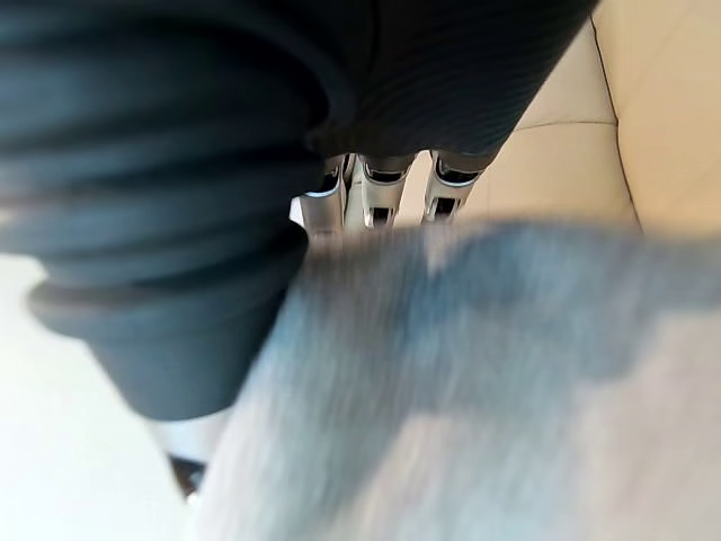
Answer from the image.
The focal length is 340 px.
How far does the blurred grey cushion at <507, 373> lie from the point of view of this shot? (in millimetres) Return JSON.

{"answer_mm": 78}

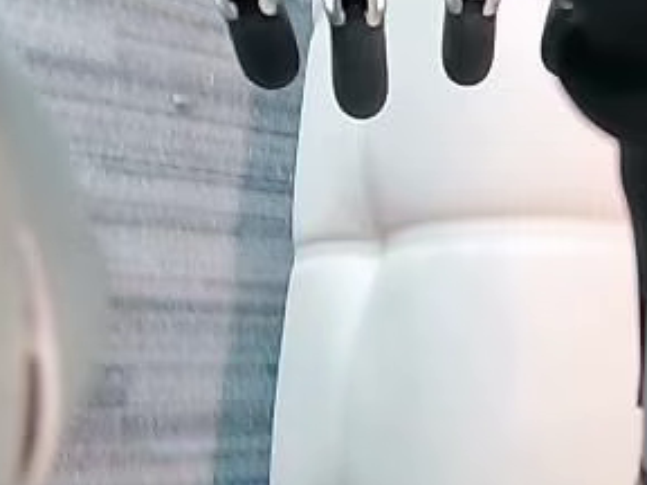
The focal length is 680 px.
How far does the spot at pixel <252, 324> lie from the point of view of this shot? (in millimetres) Return JSON.

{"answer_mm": 630}

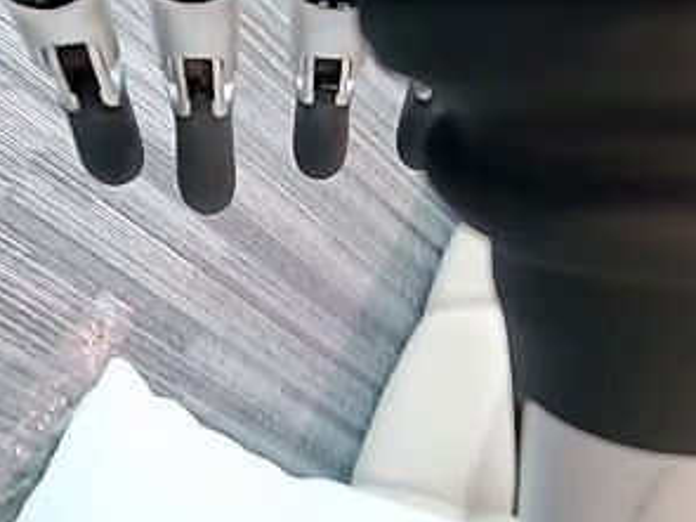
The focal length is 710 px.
How far does the spot at pixel <107, 468> lie from the point of view of this shot? (in millimetres) Return JSON.

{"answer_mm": 506}

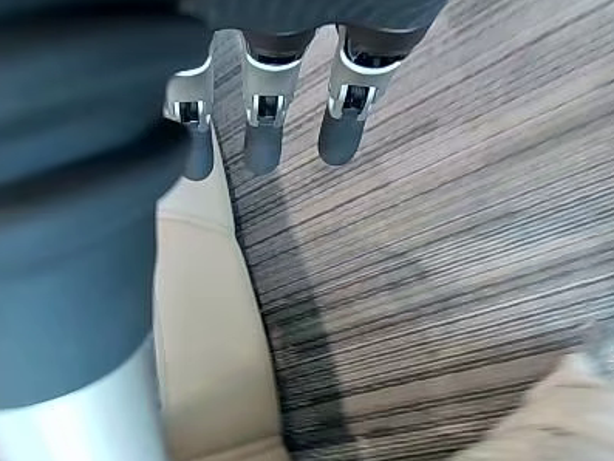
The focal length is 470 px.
How far does the spot at pixel <130, 218> lie from the point of view of this shot? (in millimetres) Return JSON.

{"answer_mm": 61}

